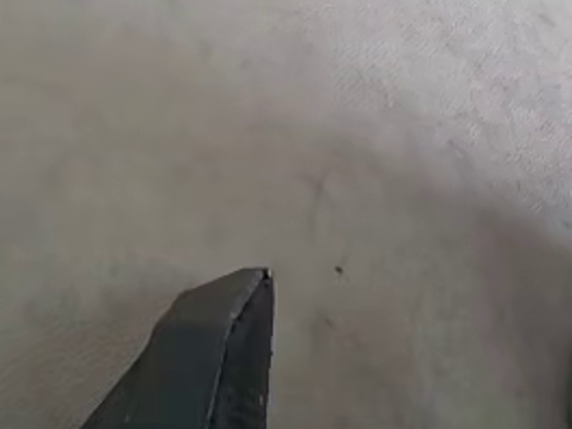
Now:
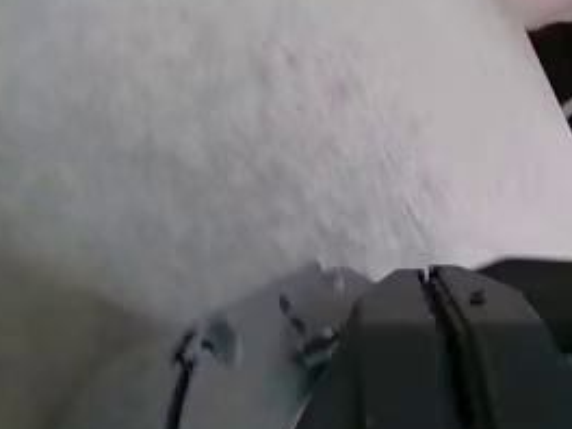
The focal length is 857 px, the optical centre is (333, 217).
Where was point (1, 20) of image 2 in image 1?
[524, 113]
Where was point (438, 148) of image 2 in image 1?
out of view
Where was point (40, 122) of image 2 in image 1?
out of view
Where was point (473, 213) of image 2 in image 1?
out of view
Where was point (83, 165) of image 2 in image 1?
out of view
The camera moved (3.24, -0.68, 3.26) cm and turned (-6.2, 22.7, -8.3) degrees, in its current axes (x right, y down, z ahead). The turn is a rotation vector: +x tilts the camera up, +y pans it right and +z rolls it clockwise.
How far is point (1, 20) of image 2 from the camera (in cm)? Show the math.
Same point in image 1: (524, 113)
Lens distortion: small
With the camera's turn undone = (524, 113) rotated by (6.2, -22.7, 8.3) degrees = (201, 22)
Disparity in x = 201 − 1 = 200 px
Pixels from centre = 201 − 333 = -132 px
Depth = (focal length × move right − pixels from centre × move ahead) / disparity = (857 × 3.24 − (-132) × 3.26) / 200 = (2776.68 − (-430.32)) / 200 = 3207 / 200 = 16.0 cm
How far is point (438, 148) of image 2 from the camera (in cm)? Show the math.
Same point in image 1: out of view, so can't triangulate
Depth by eye ≈ 33.3 cm
